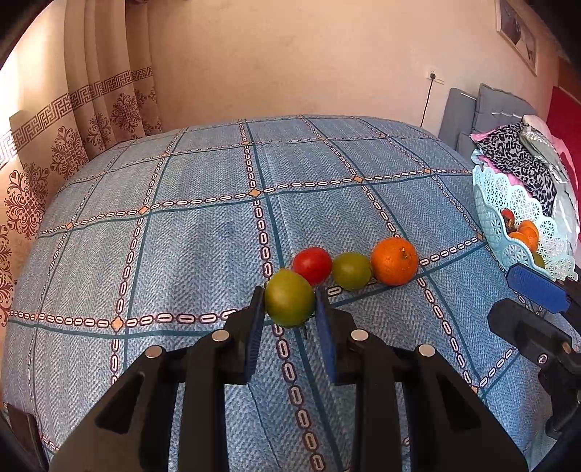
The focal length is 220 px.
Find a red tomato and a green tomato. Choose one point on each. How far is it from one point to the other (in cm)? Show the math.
Red tomato: at (313, 263), depth ~ 15.2 cm
Green tomato: at (289, 297), depth ~ 11.0 cm
Offset across the image ~ 2.1 cm
Depth offset = 15.2 - 11.0 = 4.2 cm
Straight-line distance = sqrt(offset across the image**2 + depth offset**2) = sqrt(2.1**2 + 4.2**2) = 4.7 cm
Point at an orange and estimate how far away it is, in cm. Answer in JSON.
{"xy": [394, 256], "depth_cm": 15.0}
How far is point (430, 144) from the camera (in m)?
0.354
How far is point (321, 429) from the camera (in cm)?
9.5
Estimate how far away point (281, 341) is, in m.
0.136
